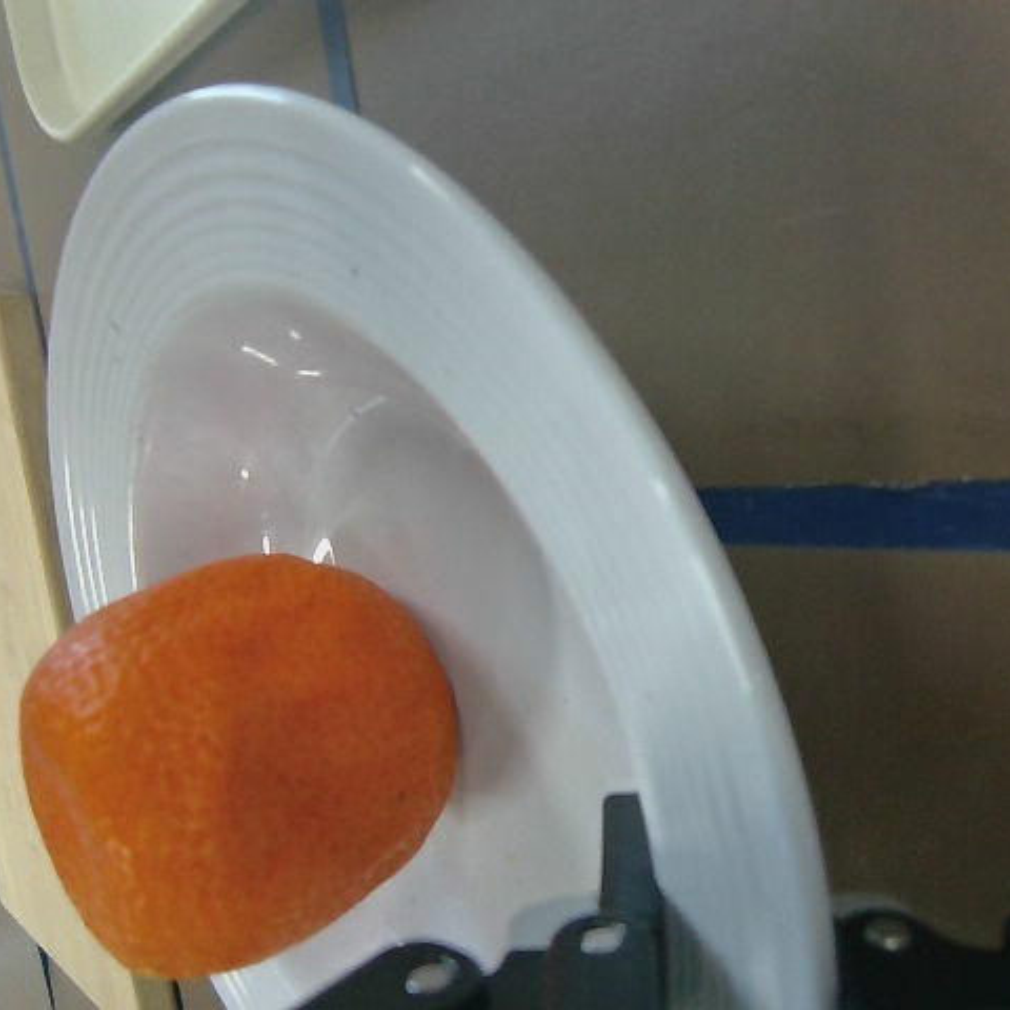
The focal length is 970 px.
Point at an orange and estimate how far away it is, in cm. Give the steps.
Position in the image: (240, 735)
Opposite edges: (157, 586), (325, 923)
Span in pixels = sqrt((325 - 157)^2 + (923 - 586)^2) = 377 px
True span ≈ 6.5 cm
Depth = focal length * true span / span in pixels = 970 * 6.5 / 377 = 16.7 cm
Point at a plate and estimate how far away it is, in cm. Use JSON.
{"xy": [314, 362], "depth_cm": 17.9}
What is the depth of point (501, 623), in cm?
18.0
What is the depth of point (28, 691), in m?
0.16
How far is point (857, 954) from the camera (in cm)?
11.0
